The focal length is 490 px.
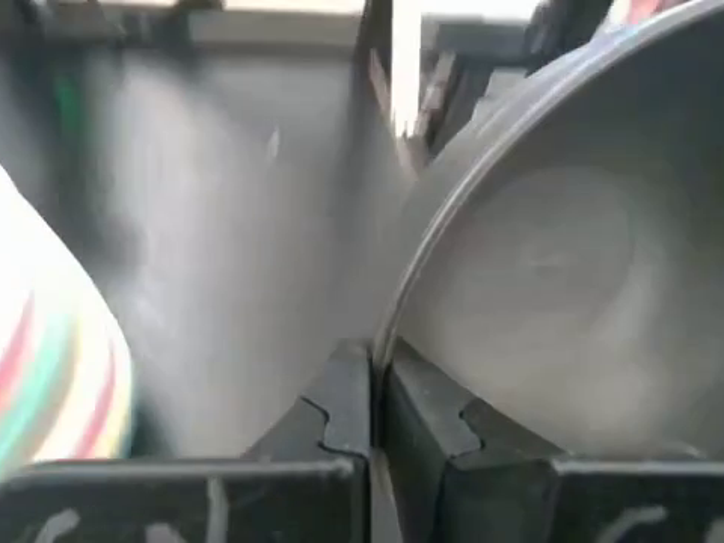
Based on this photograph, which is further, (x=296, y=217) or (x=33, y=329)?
(x=296, y=217)

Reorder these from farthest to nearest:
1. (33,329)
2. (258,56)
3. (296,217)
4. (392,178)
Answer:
(258,56)
(392,178)
(296,217)
(33,329)

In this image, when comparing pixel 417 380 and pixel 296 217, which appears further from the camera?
pixel 296 217

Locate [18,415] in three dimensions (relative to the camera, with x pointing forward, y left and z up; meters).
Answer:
(0.136, 0.101, -0.042)

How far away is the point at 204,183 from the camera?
1.259 feet

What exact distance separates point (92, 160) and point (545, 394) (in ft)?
1.217

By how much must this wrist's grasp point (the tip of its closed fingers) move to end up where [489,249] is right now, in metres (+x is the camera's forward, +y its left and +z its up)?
(0.021, -0.031, 0.026)

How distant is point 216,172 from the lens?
39.2 centimetres

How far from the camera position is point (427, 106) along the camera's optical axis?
489 mm

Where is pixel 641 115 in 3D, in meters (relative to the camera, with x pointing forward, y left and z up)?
(0.119, -0.065, 0.037)

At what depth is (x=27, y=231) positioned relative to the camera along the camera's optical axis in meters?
0.147

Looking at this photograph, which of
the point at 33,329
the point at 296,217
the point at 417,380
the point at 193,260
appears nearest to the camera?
the point at 417,380

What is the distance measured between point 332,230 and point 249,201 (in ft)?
0.229

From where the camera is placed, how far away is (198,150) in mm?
400

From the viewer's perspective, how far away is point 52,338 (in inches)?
5.82

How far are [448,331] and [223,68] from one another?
1.360ft

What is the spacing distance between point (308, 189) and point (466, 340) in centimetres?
28.6

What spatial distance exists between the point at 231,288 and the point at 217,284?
10 mm

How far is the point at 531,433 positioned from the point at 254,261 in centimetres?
30.9

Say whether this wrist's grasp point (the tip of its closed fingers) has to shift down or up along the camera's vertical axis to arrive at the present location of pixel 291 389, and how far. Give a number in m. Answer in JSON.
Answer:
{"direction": "down", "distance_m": 0.057}

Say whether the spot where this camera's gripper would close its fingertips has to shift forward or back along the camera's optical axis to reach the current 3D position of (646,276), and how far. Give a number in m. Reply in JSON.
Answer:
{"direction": "forward", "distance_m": 0.036}

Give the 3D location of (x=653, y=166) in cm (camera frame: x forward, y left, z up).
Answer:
(13.0, -7.4, 2.7)

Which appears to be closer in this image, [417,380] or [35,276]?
[417,380]

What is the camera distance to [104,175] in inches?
14.48

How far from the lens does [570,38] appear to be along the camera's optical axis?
59.1 centimetres

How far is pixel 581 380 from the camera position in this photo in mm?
152

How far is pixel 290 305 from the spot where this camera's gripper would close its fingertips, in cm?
24.0
